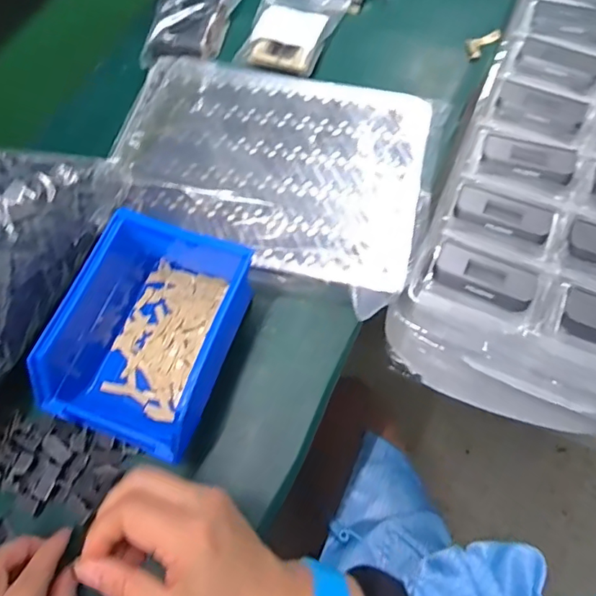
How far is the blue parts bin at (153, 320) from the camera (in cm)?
36.8
